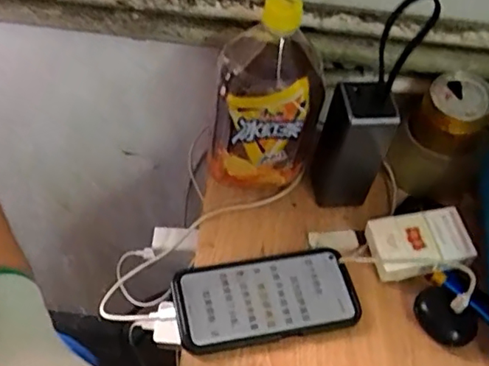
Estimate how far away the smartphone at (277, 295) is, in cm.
52.8
